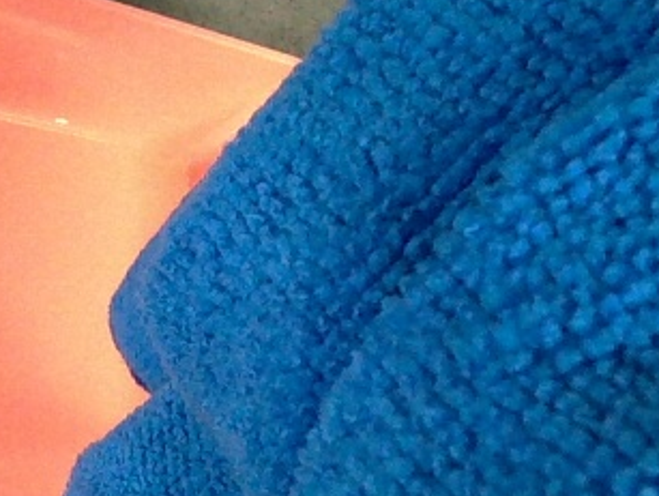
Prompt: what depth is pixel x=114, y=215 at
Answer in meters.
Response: That's 0.40 meters.

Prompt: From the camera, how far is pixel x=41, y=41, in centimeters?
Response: That's 32 centimeters.

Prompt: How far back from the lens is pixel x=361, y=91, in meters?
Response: About 0.07 meters.

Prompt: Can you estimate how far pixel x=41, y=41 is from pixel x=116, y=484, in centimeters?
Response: Around 25 centimeters, point to point.

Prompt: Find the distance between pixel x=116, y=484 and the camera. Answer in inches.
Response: Depth: 4 inches.

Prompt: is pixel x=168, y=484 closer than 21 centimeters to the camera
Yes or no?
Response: Yes.

